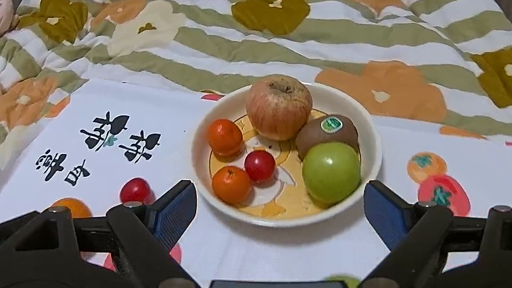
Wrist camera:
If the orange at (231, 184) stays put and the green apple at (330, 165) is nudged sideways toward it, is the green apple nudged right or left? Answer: left
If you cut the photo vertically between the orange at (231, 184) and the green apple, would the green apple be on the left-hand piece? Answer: no
